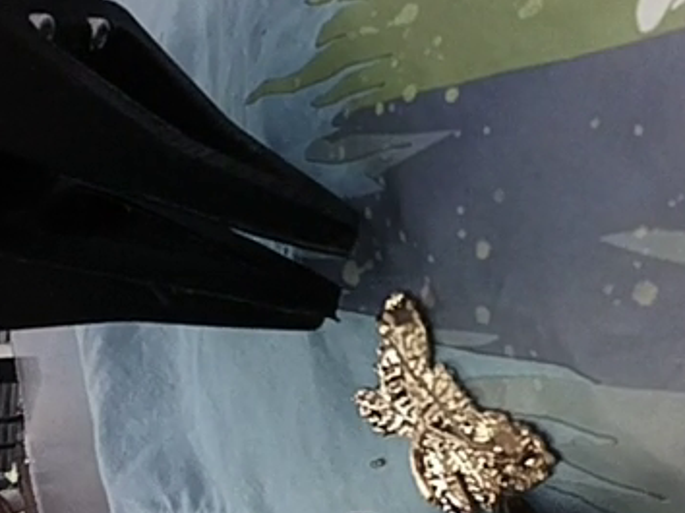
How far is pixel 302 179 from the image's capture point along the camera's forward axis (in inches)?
4.62

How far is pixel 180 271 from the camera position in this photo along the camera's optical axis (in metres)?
0.109

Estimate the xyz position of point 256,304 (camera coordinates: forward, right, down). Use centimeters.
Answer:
(11.4, -1.5, 0.8)

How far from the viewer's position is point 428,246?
4.22 inches

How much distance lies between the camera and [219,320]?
4.41 inches

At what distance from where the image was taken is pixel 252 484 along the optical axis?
0.532 ft

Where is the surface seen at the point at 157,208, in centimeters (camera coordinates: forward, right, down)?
(11.5, -3.3, -0.8)

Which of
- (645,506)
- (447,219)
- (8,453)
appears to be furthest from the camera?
(8,453)

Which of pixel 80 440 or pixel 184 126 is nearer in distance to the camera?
pixel 184 126

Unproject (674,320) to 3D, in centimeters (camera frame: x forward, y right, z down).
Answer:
(7.2, 3.9, 0.8)

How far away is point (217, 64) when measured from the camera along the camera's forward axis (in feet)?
0.585

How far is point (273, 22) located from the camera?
15.1 cm

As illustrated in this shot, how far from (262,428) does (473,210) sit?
8.6cm

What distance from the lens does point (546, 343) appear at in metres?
0.087

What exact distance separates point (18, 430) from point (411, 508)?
2.749 ft

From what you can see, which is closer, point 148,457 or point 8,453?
point 148,457

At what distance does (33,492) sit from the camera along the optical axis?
0.646 m

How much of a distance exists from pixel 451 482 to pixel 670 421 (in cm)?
4.2

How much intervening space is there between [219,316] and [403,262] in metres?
0.032

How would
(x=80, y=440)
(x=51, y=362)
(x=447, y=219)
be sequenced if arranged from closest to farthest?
(x=447, y=219) → (x=80, y=440) → (x=51, y=362)

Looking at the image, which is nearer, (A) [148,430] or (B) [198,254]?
(B) [198,254]
